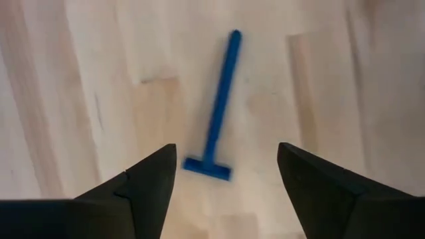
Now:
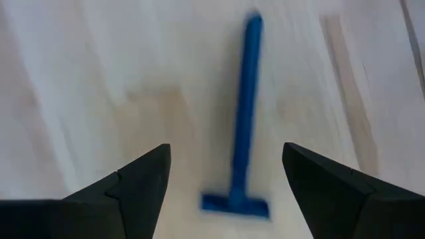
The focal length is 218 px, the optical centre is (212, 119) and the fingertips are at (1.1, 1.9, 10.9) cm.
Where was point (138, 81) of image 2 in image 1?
[149, 70]
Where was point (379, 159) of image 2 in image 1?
[319, 143]
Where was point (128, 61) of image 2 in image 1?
[144, 54]
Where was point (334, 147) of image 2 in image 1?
[285, 131]
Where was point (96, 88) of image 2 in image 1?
[121, 72]
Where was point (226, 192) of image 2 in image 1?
[201, 157]
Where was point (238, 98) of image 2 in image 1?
[217, 91]
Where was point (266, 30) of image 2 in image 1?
[245, 42]
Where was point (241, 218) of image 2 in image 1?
[210, 178]
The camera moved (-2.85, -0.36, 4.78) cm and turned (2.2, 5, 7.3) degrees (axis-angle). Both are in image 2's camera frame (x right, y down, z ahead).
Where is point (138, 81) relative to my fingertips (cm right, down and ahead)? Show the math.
In image 1: (149, 70)
Lens distortion: small
With the camera's turn undone = (149, 70) rotated by (-2.2, -5, -7.3) degrees = (123, 87)
Disparity in x = 123 - 138 = -15 px
Pixels from centre = 123 - 212 = -89 px
Depth = (focal length * move right - pixels from centre * move ahead) / disparity = (218 * (-2.85) - (-89) * 4.78) / (-15) = (-621.3 - (-425.42)) / (-15) = -195.88 / (-15) = 13.1 cm
Right of the camera = (x - centre x) * depth / focal length = (138 - 212) * 13.1 / 218 = -4.4 cm
Down from the camera = (y - centre y) * depth / focal length = (81 - 119) * 13.1 / 218 = -2.3 cm
From the fingertips = (right, down, depth) - fingertips = (-4.4, -2.3, 13.1) - (1.1, 1.9, 10.9) = (-5.5, -4.2, 2.2) cm
Is that point where the fingertips would close? no
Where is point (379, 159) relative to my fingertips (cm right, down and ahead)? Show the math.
In image 1: (319, 143)
Lens distortion: small
With the camera's turn undone = (319, 143) rotated by (-2.2, -5, -7.3) degrees = (299, 138)
Disparity in x = 299 - 379 = -80 px
Pixels from centre = 299 - 212 = 87 px
Depth = (focal length * move right - pixels from centre * move ahead) / disparity = (218 * (-2.85) - 87 * 4.78) / (-80) = (-621.3 - 415.86) / (-80) = -1037.16 / (-80) = 13.0 cm
Right of the camera = (x - centre x) * depth / focal length = (379 - 212) * 13.0 / 218 = 10.0 cm
Down from the camera = (y - centre y) * depth / focal length = (159 - 119) * 13.0 / 218 = 2.4 cm
From the fingertips = (right, down, depth) - fingertips = (10.0, 2.4, 13.0) - (1.1, 1.9, 10.9) = (8.9, 0.5, 2.1) cm
Is that point where the fingertips would close? no
